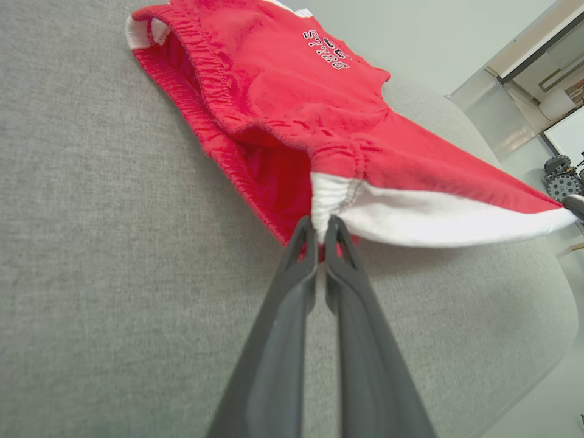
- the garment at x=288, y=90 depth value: 0.22 m
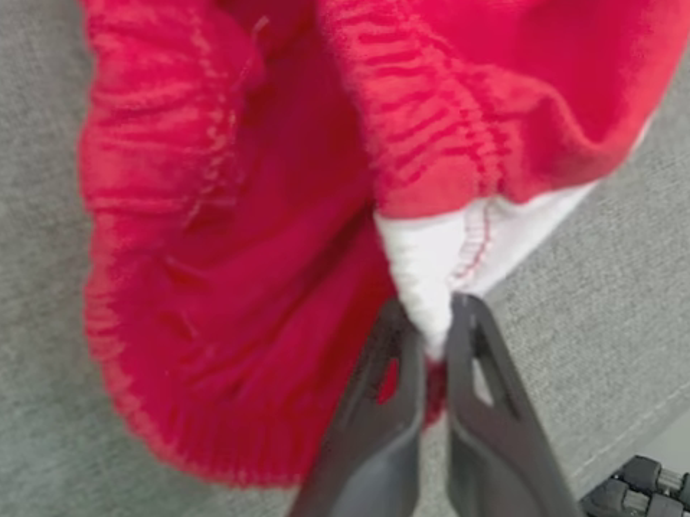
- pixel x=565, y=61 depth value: 0.10 m
